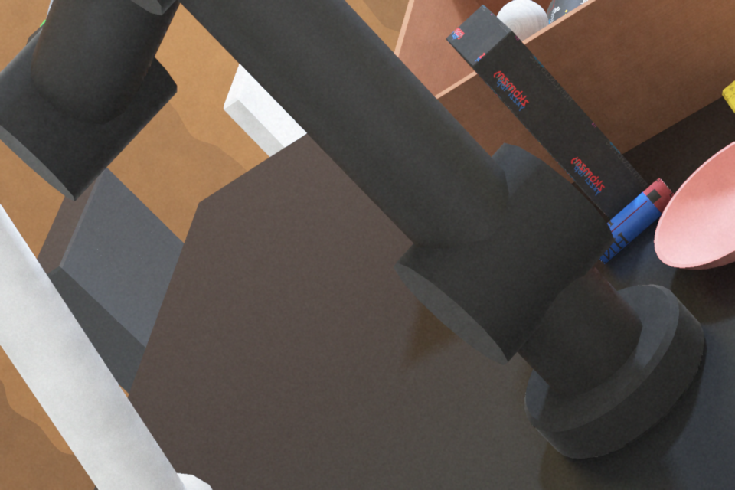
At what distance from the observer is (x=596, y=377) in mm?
1424

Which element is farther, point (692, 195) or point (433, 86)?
point (433, 86)

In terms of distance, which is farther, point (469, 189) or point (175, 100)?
point (175, 100)

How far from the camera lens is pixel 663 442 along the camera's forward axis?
1.397 m

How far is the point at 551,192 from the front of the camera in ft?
4.532

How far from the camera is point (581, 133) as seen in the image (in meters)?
1.597

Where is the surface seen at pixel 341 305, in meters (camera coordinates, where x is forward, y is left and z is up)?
(1.875, 0.021, -0.050)

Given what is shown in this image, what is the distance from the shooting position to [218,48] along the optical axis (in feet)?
13.635

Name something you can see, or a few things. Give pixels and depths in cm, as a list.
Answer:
- box (547, 111): 158.7 cm

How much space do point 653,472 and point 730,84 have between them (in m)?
0.352

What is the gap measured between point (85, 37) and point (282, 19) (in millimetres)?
151

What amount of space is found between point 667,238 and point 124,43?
1.309 feet

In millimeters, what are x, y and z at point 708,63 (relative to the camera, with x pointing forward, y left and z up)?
(1656, -251, 134)

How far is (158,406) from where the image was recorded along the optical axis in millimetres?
1991

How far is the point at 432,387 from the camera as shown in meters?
1.661

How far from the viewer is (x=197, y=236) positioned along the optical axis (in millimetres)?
2227

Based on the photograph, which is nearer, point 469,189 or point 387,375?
point 469,189

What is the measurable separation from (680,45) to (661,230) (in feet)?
0.592
